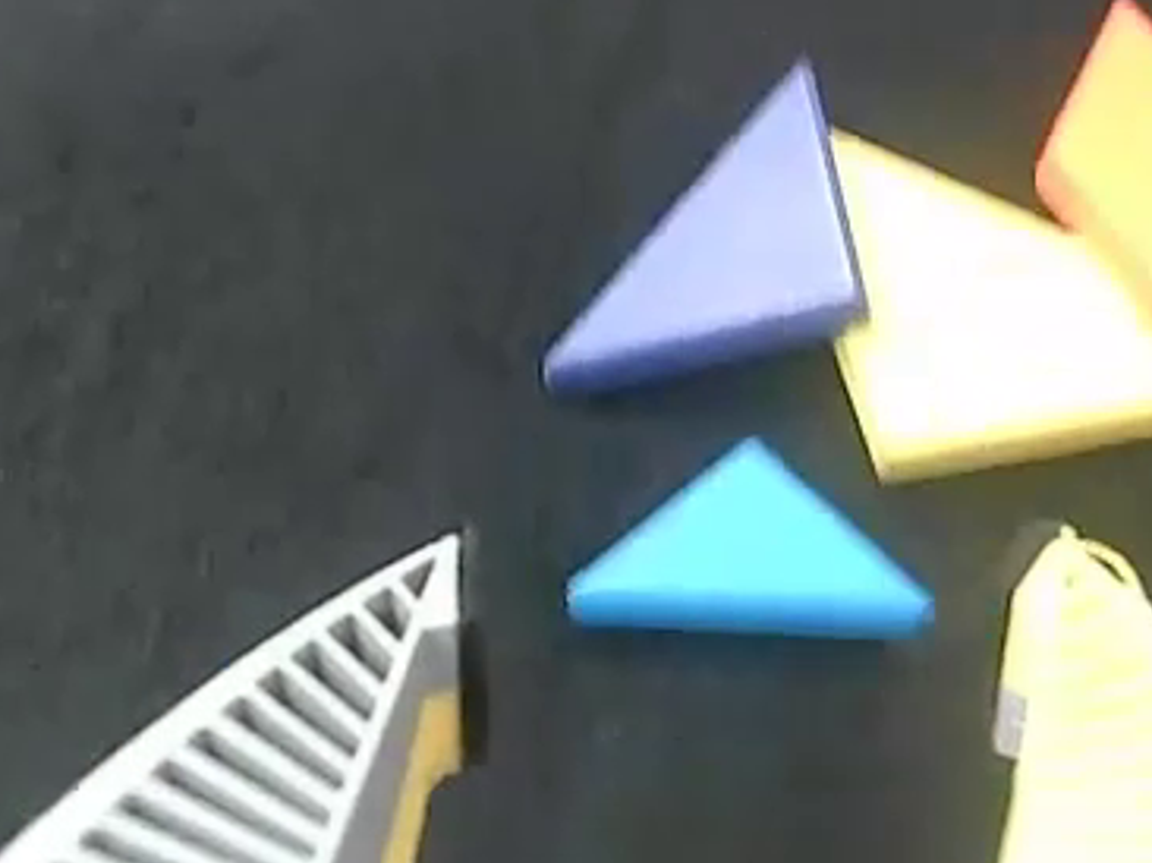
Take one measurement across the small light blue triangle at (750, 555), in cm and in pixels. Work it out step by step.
Physical size: about 2.6 cm
Endpoints: (747, 631), (755, 442)
Size in pixels = sqrt((755 - 747)^2 + (631 - 442)^2) = 189 px
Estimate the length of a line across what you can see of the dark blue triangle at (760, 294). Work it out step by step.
Physical size: about 3.1 cm
Endpoints: (665, 212), (817, 344)
Size in pixels = sqrt((817 - 665)^2 + (344 - 212)^2) = 201 px
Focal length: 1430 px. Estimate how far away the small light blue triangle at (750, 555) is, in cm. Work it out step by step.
Depth = focal length * physical size / size in pixels = 1430 * 2.6 / 189 = 19.7 cm
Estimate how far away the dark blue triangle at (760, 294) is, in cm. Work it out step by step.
Depth = focal length * physical size / size in pixels = 1430 * 3.1 / 201 = 22.1 cm
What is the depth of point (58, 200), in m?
0.247
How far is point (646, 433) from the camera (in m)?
0.212
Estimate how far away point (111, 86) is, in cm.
26.2
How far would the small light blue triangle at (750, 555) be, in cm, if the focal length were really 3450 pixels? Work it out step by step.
Depth = focal length * physical size / size in pixels = 3450 * 2.6 / 189 = 47.5 cm
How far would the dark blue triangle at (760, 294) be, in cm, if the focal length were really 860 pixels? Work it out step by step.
Depth = focal length * physical size / size in pixels = 860 * 3.1 / 201 = 13.3 cm
